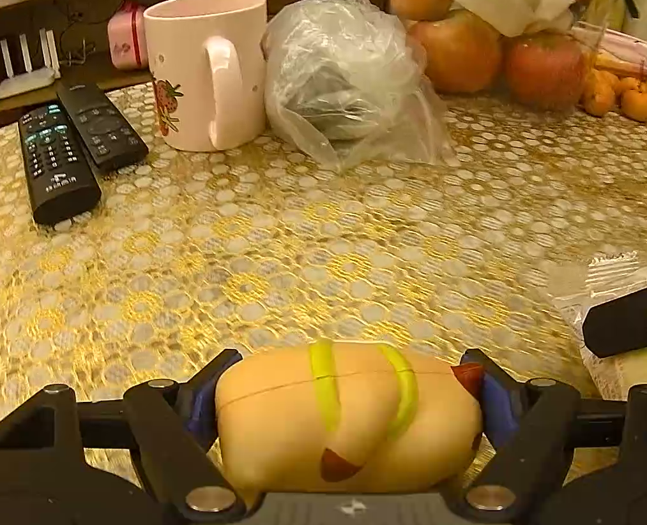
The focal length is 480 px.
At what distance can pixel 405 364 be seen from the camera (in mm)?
117

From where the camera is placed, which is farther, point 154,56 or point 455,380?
point 154,56

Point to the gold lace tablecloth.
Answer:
[293, 252]

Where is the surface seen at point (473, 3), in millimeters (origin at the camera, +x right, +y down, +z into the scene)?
(110, -194, 308)

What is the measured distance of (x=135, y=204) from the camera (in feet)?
0.861

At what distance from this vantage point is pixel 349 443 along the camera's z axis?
100 millimetres

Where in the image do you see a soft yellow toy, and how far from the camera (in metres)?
(350, 425), 0.102 metres

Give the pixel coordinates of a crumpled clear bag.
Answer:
(350, 80)

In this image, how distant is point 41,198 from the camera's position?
0.240 m

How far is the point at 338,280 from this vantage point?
0.719 ft

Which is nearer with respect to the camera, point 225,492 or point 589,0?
point 225,492

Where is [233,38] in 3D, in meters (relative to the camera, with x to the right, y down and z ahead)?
(-0.055, -0.131, 0.257)

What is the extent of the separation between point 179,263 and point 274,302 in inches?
2.15

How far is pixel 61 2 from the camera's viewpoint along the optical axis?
126.4 centimetres

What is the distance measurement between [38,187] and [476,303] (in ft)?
0.825

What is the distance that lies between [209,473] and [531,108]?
1.336 feet

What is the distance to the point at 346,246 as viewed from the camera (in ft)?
0.780

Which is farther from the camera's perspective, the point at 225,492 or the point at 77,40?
the point at 77,40

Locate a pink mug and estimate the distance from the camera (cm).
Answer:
(207, 71), 26.2 cm

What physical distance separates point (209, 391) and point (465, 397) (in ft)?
0.211

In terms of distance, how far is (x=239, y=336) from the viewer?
0.638ft
